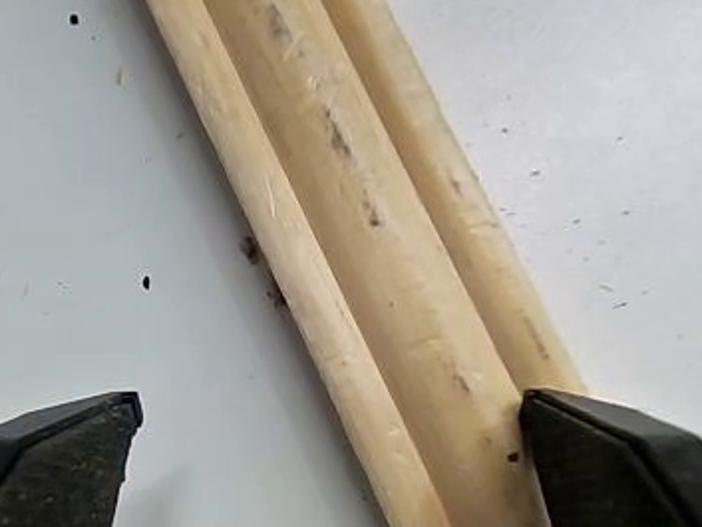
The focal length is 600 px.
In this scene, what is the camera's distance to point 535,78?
5.26 inches

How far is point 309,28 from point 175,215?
0.150 feet

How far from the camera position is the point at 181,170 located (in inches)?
5.31

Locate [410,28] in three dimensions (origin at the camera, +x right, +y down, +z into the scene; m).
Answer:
(0.012, -0.049, 0.140)

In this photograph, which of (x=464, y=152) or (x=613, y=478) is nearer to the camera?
(x=613, y=478)

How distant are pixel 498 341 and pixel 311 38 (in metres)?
0.06

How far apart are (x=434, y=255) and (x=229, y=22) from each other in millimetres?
57

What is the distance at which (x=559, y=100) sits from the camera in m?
0.13

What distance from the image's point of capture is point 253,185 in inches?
4.50

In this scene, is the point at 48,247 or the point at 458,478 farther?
the point at 48,247

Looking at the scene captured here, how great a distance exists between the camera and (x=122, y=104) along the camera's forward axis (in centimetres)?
13.9

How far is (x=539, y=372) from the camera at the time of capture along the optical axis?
10.7 cm

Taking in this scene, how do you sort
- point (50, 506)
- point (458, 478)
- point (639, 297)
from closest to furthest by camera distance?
1. point (50, 506)
2. point (458, 478)
3. point (639, 297)

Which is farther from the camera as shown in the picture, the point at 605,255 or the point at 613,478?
the point at 605,255

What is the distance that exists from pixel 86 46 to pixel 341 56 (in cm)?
6.4

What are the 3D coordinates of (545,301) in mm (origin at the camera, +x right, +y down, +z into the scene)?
(38, 8, 121)

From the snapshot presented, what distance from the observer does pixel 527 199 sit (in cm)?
12.7

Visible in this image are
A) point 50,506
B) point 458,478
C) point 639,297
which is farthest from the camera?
point 639,297

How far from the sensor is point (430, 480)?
9.7cm

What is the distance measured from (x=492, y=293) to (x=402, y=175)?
0.03 meters

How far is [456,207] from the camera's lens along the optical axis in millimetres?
116

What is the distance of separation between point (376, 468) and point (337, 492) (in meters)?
0.02

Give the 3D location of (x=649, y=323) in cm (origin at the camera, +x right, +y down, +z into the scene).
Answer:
(5.6, 1.2, 11.8)
